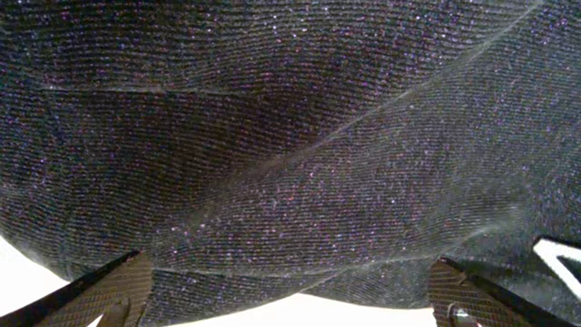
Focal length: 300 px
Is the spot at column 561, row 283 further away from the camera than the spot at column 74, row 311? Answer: yes
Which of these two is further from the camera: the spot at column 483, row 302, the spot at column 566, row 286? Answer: the spot at column 566, row 286
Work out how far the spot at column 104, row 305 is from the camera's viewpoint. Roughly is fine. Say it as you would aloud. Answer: seven centimetres
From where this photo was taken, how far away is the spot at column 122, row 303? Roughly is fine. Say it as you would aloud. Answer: eight centimetres
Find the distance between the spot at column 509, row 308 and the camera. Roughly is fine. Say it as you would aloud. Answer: six centimetres
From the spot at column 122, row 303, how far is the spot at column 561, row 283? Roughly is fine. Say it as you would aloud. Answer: thirty-two centimetres
